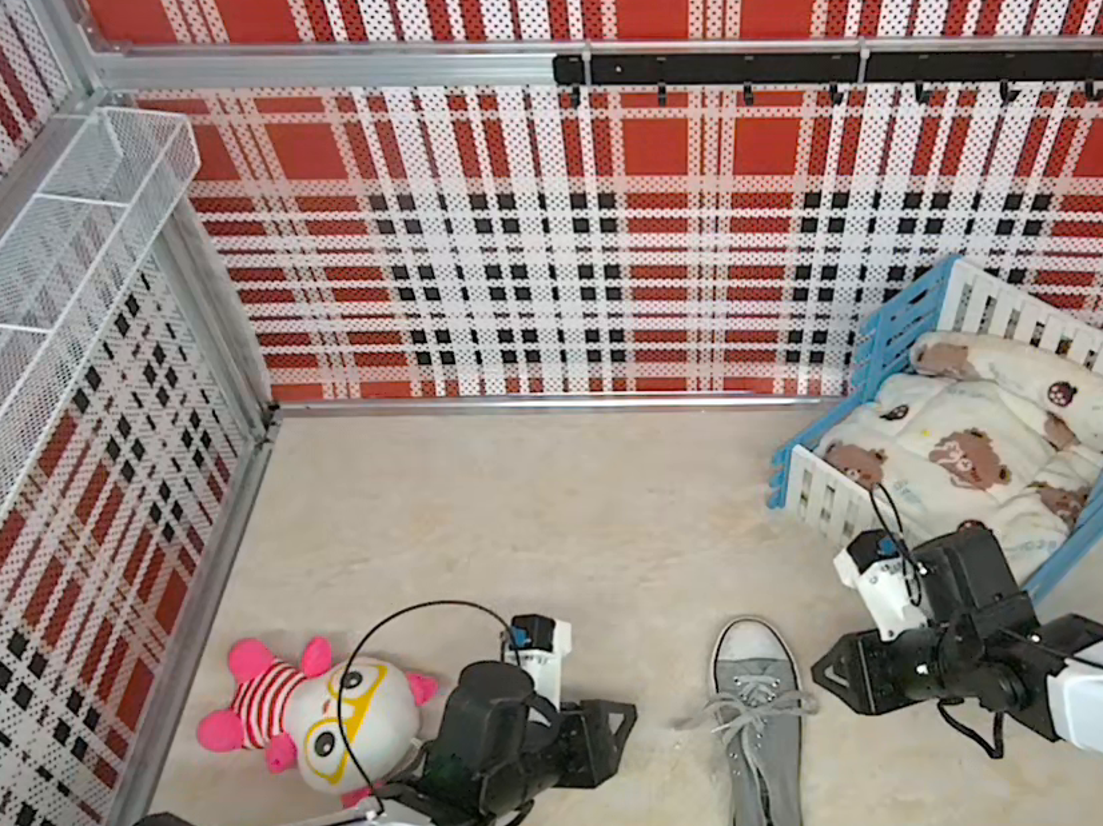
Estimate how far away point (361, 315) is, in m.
1.208
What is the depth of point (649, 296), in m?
1.185
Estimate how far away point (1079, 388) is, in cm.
101.1
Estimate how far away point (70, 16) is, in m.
0.865
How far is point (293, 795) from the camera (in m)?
0.903
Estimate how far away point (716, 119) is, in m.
0.987
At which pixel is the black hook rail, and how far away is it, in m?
(660, 67), 0.893 m
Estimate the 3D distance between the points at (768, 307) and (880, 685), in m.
0.562
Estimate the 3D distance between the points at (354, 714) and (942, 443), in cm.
65.0
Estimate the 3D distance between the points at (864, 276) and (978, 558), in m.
0.544
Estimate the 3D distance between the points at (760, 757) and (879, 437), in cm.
39.3
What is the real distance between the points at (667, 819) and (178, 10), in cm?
86.4
